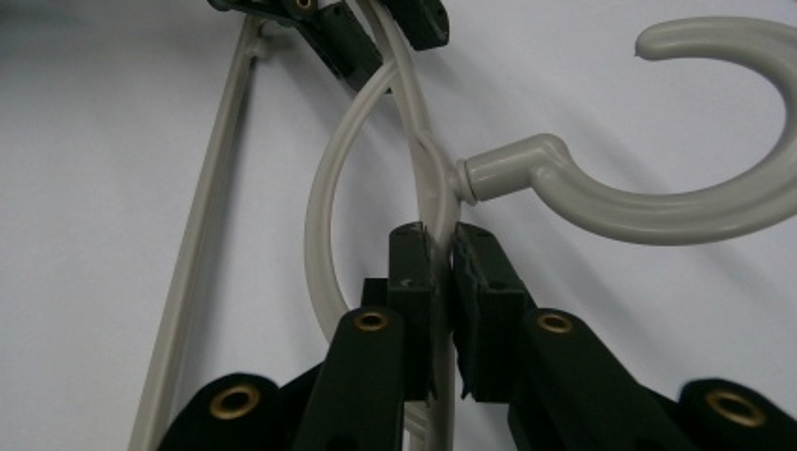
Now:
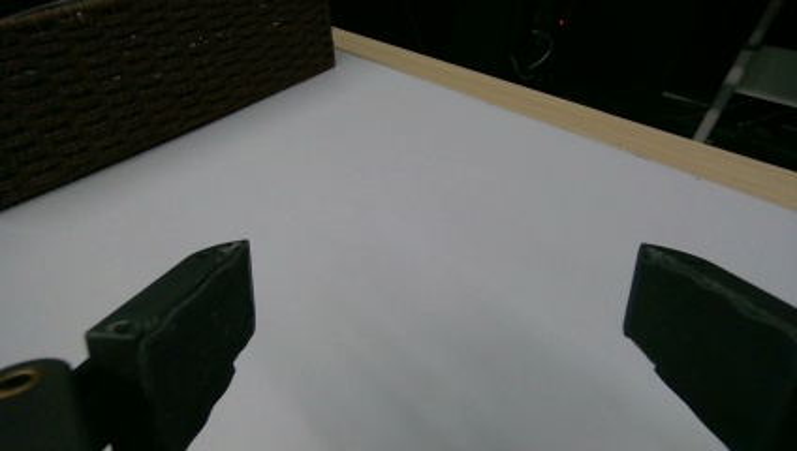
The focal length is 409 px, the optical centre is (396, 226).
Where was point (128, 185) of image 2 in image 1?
out of view
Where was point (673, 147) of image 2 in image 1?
out of view
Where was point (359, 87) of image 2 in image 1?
out of view
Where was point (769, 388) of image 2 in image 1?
on the gripper
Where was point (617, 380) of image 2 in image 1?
out of view
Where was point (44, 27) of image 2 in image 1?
out of view
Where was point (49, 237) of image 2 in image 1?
[85, 36]
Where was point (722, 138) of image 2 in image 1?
out of view
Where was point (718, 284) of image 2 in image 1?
on the gripper
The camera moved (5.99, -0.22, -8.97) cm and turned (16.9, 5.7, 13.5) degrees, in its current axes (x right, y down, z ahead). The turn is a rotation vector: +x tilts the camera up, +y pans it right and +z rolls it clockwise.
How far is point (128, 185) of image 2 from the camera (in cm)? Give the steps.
In image 1: out of view, so can't triangulate
Estimated depth ≈ 34.6 cm
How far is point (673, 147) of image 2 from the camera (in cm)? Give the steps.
In image 1: out of view, so can't triangulate
Estimated depth ≈ 39.0 cm
